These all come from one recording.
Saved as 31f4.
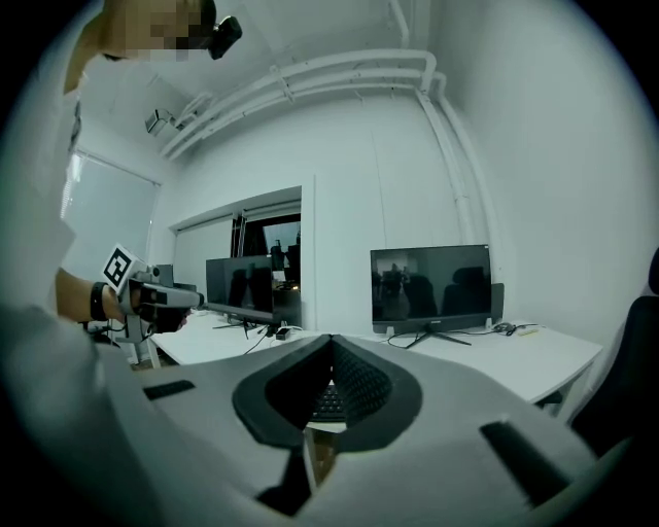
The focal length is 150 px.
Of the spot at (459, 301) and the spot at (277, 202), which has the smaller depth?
spot at (459, 301)
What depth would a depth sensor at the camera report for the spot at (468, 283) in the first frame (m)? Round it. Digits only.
0.58
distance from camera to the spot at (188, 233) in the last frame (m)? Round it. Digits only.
1.67
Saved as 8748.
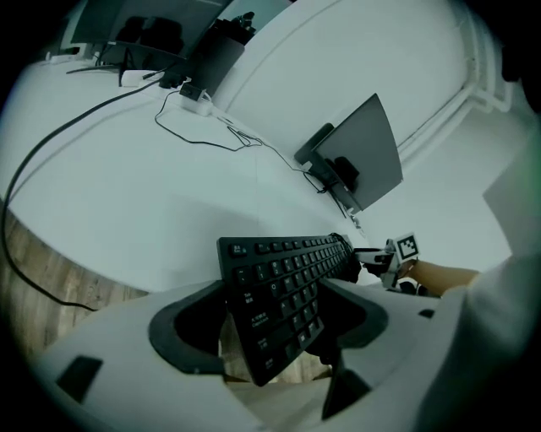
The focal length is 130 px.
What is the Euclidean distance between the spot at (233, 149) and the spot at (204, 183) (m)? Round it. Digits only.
0.15
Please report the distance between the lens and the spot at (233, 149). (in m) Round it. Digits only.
0.27
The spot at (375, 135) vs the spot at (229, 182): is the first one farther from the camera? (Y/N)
Y
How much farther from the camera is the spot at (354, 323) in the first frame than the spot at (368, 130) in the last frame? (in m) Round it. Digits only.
0.53
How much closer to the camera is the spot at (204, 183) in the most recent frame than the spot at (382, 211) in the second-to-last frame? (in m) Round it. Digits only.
0.81
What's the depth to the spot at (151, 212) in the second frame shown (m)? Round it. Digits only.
0.09
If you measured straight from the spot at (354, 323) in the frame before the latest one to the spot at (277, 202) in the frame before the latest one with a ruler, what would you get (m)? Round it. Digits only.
1.19
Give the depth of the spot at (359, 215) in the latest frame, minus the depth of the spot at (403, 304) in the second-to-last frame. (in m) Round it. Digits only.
0.42
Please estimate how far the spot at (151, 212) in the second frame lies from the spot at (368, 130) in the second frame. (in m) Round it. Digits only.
0.70
